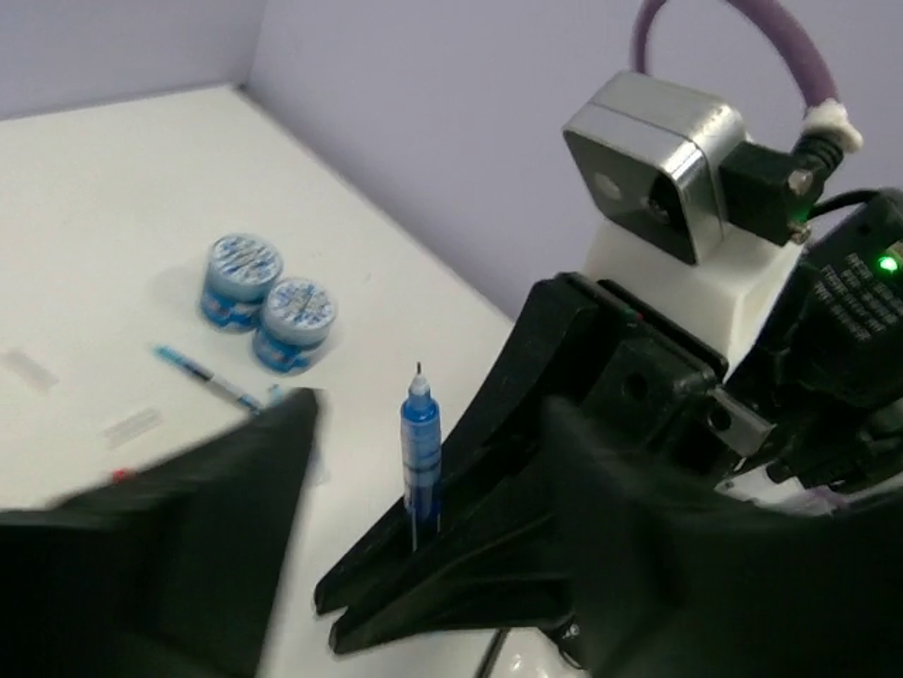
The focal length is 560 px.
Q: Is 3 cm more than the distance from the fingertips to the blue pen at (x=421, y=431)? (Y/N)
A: Y.
